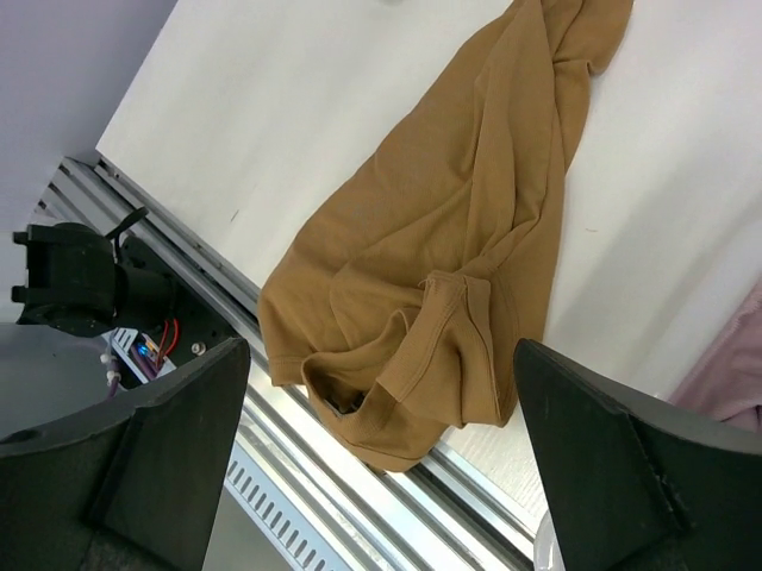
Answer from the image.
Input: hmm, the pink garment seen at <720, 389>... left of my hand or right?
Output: right
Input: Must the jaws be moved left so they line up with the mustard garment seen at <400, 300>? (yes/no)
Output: no
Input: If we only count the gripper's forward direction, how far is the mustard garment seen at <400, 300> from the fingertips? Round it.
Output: 14 centimeters
